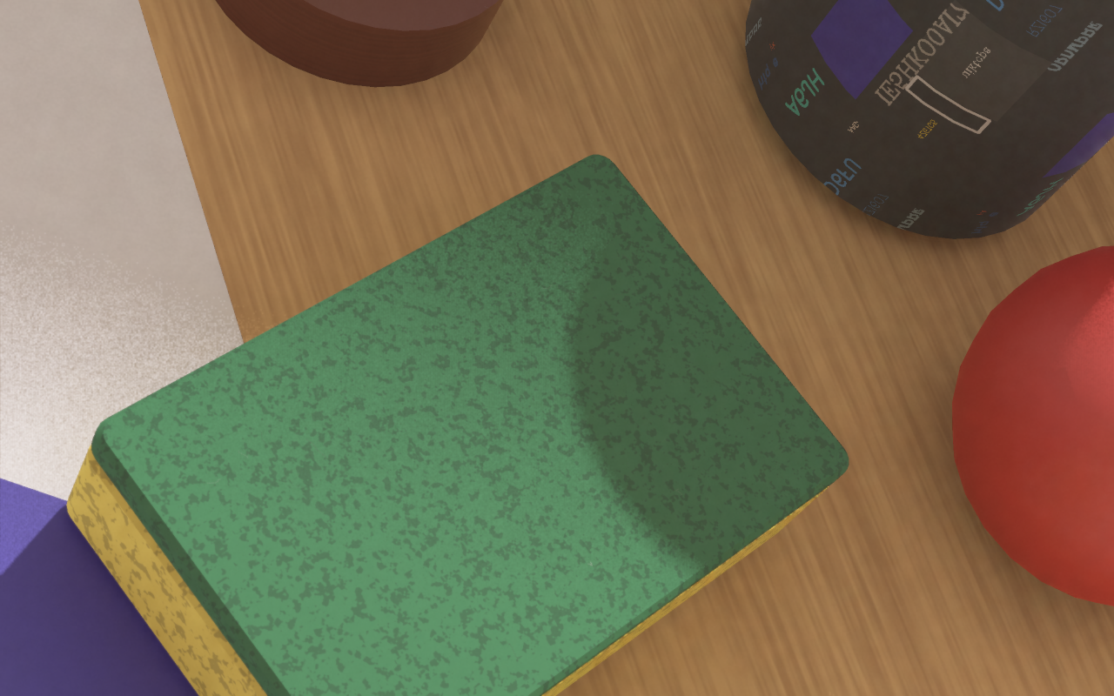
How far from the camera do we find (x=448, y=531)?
34.5cm

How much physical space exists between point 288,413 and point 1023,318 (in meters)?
0.14

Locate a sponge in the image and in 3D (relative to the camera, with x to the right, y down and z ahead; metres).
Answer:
(458,464), at (-0.016, 0.019, 0.352)

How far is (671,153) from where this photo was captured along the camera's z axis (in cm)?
43.9

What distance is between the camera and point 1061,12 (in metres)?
0.38

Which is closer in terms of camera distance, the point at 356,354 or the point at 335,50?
the point at 356,354

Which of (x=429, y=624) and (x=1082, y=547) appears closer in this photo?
(x=429, y=624)

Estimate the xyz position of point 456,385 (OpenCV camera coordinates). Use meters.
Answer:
(-0.017, 0.006, 0.358)

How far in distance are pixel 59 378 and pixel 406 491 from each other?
6.7 cm

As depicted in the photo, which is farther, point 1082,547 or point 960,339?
point 960,339

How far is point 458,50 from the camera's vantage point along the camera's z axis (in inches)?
16.62

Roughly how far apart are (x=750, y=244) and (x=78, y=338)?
0.14 metres

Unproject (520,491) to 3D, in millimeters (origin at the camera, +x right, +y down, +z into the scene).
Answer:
(-6, 24, 353)

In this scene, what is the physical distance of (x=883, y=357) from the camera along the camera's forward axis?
0.43 meters

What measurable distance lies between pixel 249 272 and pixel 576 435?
0.234 feet

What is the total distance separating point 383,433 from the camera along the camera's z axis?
34.9 centimetres

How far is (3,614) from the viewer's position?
344mm

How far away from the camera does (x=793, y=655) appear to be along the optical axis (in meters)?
0.39
